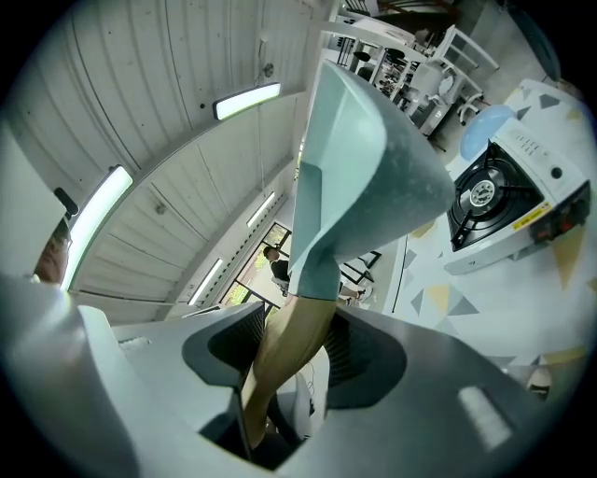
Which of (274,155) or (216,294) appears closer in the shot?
(274,155)

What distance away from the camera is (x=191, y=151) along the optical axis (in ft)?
4.502

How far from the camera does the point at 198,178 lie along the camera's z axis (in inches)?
67.72

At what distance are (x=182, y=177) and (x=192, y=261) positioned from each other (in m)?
1.747

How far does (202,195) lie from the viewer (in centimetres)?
198.1

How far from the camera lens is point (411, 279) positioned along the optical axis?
1.241 ft

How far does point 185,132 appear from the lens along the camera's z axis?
1.132m

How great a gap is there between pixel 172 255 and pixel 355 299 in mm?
3036

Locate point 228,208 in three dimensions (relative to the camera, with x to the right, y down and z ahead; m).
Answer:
(-1.467, -0.591, 2.831)

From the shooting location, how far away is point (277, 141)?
3044 millimetres

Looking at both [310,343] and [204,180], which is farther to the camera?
[204,180]

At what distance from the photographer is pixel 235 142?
195.9 centimetres

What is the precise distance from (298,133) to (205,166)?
278.1 centimetres

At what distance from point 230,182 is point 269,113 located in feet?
4.980

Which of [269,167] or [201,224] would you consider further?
[269,167]

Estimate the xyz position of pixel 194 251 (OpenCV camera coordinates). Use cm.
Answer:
(-200.6, 30.3, 242.3)

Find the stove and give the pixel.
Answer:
[499,211]

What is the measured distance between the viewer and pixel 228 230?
2.898 meters
